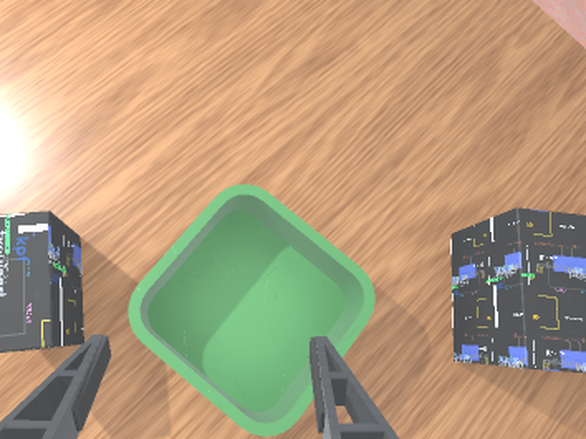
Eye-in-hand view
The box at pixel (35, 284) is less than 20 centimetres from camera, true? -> No
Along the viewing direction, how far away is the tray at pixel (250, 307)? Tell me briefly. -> Estimated at 35.4 centimetres.
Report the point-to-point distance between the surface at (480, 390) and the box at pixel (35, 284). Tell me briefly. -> Around 31.5 centimetres, point to point.
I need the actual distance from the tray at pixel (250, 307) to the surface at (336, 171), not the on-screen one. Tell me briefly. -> 12.7 centimetres
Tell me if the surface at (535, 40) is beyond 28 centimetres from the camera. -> Yes
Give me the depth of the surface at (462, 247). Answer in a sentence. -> I'd estimate 37.9 centimetres.
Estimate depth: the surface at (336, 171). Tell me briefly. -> Roughly 39.4 centimetres.
